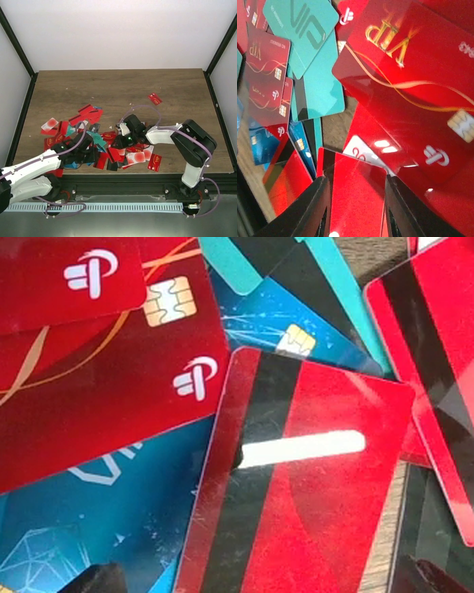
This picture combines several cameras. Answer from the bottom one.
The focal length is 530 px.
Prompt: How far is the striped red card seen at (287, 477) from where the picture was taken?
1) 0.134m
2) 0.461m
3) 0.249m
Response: 1)

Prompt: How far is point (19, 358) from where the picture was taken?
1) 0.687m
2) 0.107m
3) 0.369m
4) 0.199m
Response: 2)

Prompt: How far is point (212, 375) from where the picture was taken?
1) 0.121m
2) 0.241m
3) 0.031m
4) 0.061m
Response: 1)

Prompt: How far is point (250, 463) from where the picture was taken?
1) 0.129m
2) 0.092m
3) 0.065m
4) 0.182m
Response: 1)

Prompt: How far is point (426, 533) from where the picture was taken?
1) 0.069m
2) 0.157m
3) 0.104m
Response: 2)

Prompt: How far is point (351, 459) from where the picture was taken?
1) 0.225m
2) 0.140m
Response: 2)

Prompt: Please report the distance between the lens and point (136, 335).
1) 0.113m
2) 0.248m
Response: 1)

